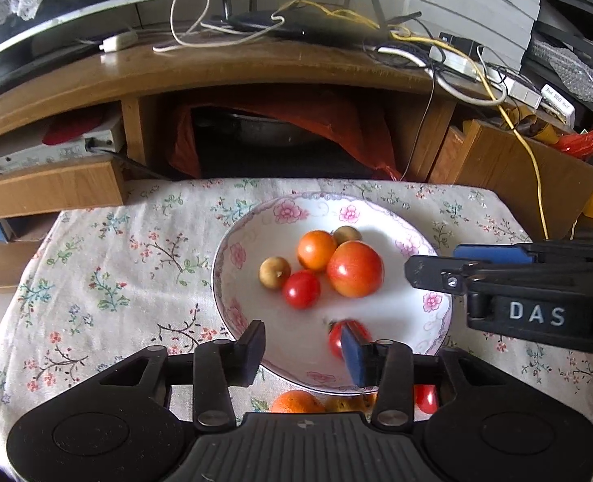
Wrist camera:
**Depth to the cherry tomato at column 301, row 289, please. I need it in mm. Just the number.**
213

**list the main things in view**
plate, tomatoes, small brown and orange fruits, floral cloth, wooden stand, cables, black gripper

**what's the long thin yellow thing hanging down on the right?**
It's a yellow cable.

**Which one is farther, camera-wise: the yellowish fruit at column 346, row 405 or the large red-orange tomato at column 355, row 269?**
large red-orange tomato

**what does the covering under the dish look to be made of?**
It looks like printed fabric.

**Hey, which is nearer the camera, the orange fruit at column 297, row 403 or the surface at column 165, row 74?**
orange fruit at column 297, row 403

